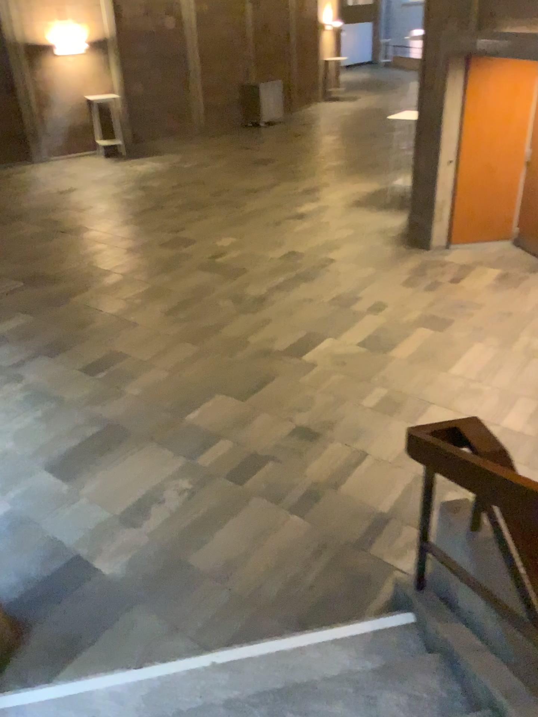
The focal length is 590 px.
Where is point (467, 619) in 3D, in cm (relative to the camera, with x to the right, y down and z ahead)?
(81, 108, 239)

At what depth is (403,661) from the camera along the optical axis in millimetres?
2336

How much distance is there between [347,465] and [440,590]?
121cm

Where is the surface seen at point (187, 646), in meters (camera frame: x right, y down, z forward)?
(-0.36, 1.33, 2.66)

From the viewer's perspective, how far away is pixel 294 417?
165 inches

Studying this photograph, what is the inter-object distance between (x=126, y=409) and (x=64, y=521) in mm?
1131

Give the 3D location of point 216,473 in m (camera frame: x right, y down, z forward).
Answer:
(-0.33, 0.77, 3.73)

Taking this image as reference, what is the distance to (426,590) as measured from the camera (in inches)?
104

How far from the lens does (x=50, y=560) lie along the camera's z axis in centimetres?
315

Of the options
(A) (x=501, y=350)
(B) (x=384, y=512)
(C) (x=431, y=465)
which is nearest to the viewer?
(C) (x=431, y=465)

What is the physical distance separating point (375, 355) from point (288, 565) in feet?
7.28

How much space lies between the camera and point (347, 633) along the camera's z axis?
2.55 meters

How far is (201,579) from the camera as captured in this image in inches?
119

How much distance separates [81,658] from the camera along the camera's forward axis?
8.66ft

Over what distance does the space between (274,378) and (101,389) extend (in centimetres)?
136

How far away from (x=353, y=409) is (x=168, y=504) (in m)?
1.49

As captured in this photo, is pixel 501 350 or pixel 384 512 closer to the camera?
pixel 384 512

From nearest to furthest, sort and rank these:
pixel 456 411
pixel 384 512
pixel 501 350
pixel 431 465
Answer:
pixel 431 465 < pixel 384 512 < pixel 456 411 < pixel 501 350

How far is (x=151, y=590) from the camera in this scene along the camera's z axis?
296 centimetres

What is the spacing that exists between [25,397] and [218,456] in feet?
5.73

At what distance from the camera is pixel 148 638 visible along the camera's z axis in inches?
107

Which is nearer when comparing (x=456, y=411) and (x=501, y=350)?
(x=456, y=411)
